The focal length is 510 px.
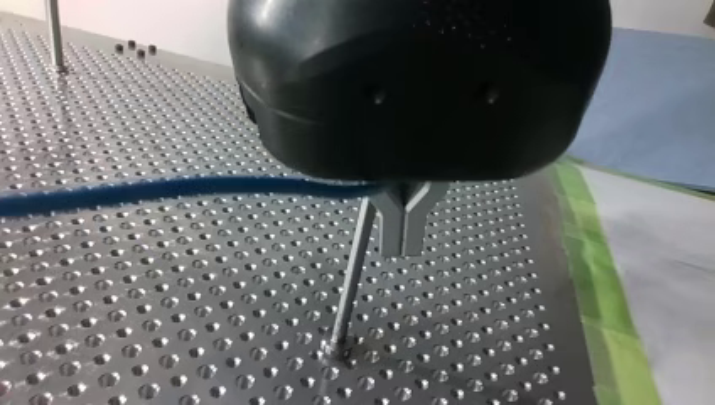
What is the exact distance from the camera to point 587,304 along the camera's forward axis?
38.1cm

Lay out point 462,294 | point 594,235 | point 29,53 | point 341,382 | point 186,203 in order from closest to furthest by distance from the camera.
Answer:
1. point 341,382
2. point 462,294
3. point 186,203
4. point 594,235
5. point 29,53

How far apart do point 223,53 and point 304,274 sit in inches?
37.08

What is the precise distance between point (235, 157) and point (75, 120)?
0.489ft

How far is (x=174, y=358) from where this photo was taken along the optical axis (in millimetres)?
265

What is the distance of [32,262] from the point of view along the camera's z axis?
0.303 meters

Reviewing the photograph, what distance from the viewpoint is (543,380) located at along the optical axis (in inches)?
12.07

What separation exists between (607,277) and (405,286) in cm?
18.3

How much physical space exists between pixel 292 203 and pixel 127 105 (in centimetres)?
23.3

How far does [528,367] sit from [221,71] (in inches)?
21.40

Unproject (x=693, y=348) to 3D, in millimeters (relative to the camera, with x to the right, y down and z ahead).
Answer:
(236, 93, 367)

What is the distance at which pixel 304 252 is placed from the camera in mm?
368

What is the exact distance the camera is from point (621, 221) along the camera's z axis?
0.525 metres

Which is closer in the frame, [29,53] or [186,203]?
[186,203]

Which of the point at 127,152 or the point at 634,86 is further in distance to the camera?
the point at 634,86

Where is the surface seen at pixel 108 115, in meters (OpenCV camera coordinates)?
(-0.245, -0.099, 0.495)

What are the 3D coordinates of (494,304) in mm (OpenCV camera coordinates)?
(93, 61, 363)

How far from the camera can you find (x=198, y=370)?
261mm

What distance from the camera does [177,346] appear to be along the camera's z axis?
0.889 feet

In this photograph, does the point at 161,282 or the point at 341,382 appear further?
the point at 161,282

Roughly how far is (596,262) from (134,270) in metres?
0.362

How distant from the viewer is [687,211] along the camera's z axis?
0.596 meters

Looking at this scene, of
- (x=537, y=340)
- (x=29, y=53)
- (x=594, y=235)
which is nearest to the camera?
(x=537, y=340)
